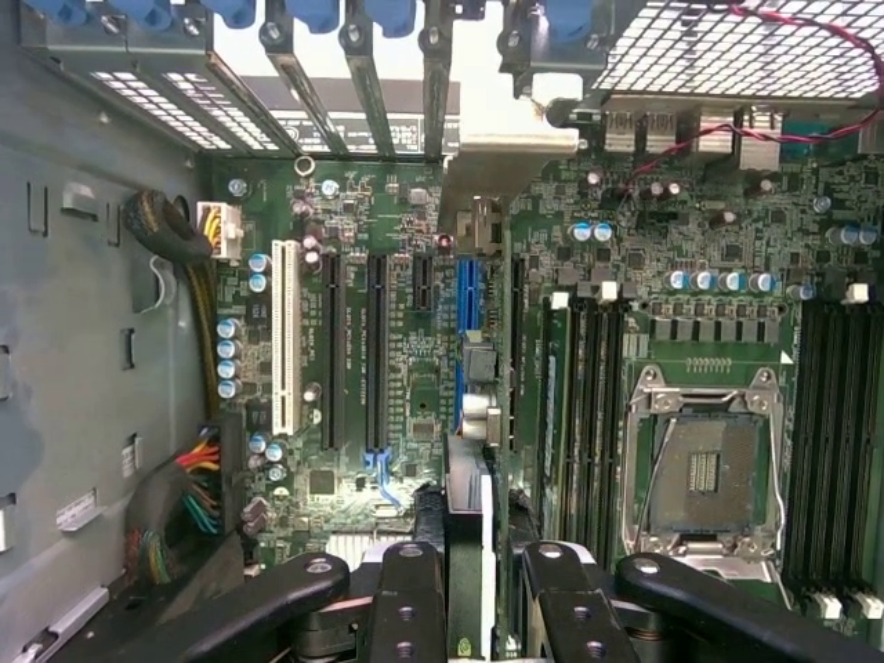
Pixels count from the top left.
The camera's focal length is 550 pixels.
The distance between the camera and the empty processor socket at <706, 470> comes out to 259 mm.
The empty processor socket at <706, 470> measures 73 mm across.
